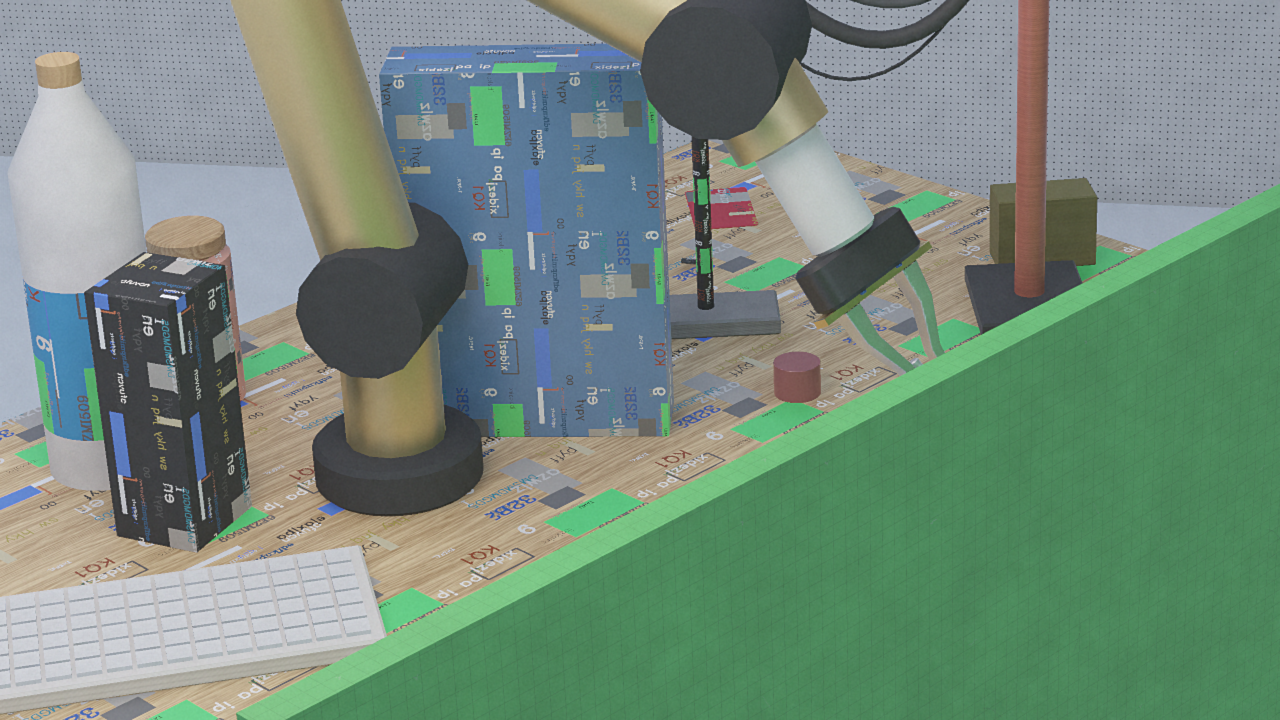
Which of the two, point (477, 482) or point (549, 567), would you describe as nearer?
point (549, 567)

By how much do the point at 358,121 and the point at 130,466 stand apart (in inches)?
11.22

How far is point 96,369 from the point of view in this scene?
6.623 ft

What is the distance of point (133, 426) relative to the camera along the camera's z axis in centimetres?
202.6

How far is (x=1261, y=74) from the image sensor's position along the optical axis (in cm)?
468.9

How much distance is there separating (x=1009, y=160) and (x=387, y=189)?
292.7 centimetres

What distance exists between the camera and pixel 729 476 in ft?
4.730

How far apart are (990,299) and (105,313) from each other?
716 millimetres

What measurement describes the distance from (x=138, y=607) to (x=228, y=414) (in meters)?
0.170

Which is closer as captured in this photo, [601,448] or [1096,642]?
[1096,642]

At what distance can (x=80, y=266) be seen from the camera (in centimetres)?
206.4

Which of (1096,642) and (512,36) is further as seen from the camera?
(512,36)

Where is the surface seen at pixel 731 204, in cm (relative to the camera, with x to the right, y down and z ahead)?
(7.9, -13.4, 256.6)

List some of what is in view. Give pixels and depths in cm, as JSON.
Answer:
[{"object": "block", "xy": [1061, 222], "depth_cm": 240.1}, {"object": "box", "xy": [543, 232], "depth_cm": 211.4}]

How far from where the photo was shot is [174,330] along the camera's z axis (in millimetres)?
1981

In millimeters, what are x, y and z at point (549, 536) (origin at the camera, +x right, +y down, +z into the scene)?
(-62, 121, 2050)

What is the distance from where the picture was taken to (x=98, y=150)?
204.9 centimetres

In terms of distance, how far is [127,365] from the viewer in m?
2.005
